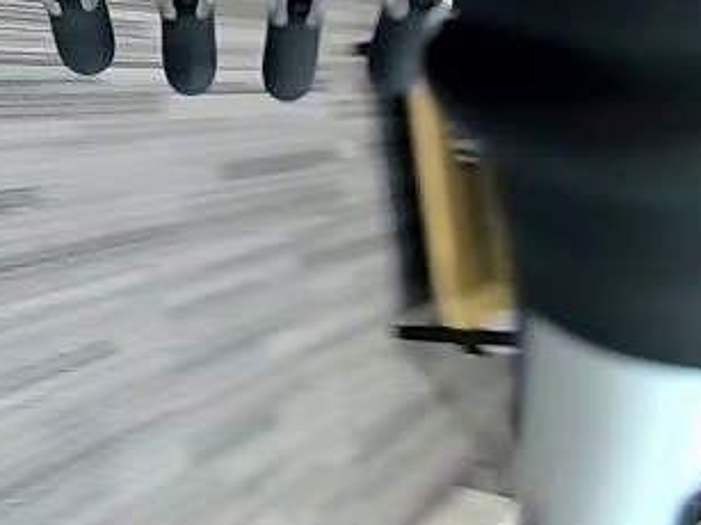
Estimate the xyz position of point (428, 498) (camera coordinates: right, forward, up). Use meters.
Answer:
(0.144, 1.412, -0.445)

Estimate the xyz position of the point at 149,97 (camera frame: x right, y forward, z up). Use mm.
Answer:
(-246, 842, 202)

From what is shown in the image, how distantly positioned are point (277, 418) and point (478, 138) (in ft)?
3.345

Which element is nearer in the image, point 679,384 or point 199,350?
point 679,384

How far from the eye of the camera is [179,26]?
0.150 meters

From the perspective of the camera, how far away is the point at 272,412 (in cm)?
104.4

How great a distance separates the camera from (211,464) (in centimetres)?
94.1

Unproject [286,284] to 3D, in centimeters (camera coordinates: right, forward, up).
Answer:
(-9.6, 106.8, -3.2)

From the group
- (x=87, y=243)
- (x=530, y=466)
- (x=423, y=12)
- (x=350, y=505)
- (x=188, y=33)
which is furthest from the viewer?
(x=350, y=505)

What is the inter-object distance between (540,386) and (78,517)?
0.821 m

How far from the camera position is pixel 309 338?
1.112 metres

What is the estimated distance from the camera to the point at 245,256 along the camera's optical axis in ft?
3.248

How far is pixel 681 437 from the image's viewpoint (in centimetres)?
6.4

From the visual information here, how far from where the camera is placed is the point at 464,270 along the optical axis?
1.301 meters

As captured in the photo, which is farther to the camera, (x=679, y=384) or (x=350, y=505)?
(x=350, y=505)

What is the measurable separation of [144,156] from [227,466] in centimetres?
42.7

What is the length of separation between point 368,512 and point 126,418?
550mm

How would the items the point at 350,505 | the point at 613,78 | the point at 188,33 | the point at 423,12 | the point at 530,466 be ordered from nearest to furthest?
the point at 613,78, the point at 530,466, the point at 423,12, the point at 188,33, the point at 350,505

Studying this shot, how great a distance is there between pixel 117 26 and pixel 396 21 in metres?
0.775

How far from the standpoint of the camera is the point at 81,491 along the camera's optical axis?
78.3 centimetres

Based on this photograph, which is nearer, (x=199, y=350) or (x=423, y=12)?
(x=423, y=12)

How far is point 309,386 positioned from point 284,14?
3.305 ft

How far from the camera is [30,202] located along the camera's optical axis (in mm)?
718
